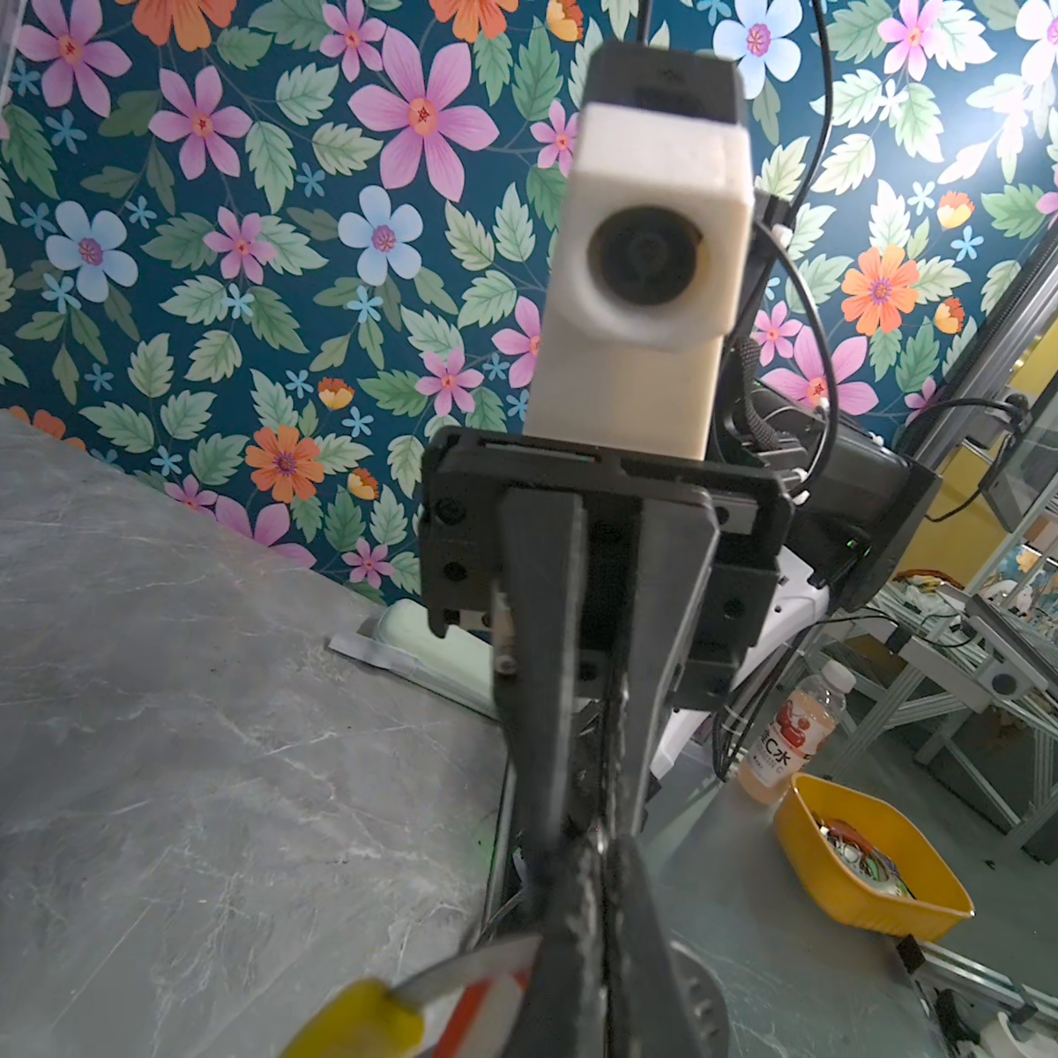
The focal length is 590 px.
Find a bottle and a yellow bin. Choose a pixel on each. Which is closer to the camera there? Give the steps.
Bottle: pixel (811, 711), depth ≈ 74.9 cm
Yellow bin: pixel (899, 916), depth ≈ 66.5 cm
Depths: 66.5 < 74.9
Answer: yellow bin
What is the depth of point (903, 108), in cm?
60.7
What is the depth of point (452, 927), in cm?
42.6
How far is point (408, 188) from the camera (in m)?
0.62
